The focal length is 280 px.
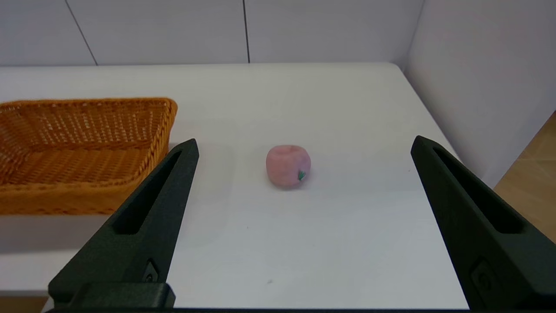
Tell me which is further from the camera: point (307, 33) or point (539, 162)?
point (539, 162)

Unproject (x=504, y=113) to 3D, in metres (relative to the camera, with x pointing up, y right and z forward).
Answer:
(0.061, 0.319, 0.393)

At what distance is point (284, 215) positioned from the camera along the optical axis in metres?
0.368

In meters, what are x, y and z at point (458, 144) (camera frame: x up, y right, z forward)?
(0.021, 0.317, 0.490)

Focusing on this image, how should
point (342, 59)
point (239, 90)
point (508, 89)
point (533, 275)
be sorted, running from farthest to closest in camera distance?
point (342, 59) → point (239, 90) → point (508, 89) → point (533, 275)

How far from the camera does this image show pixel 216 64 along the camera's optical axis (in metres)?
0.703

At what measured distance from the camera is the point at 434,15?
0.570 meters

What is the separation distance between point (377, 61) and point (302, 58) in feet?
0.608

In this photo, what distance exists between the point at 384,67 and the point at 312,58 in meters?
0.174

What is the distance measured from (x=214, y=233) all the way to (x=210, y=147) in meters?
0.167

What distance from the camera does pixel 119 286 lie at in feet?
0.202

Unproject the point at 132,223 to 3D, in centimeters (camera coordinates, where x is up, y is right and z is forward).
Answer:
(-2.0, -4.5, 8.5)

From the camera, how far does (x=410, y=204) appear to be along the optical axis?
14.72 inches

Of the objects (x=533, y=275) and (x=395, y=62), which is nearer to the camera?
(x=533, y=275)

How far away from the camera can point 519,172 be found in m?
1.079

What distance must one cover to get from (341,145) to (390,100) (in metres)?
0.177

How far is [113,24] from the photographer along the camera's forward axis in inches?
25.79

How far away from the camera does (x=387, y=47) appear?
67.5 centimetres

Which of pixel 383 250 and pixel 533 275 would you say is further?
pixel 383 250

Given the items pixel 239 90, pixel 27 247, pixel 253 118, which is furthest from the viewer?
pixel 239 90

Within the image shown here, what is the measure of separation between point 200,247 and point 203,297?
60 mm

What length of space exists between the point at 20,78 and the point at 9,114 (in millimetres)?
346

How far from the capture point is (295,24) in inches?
25.30
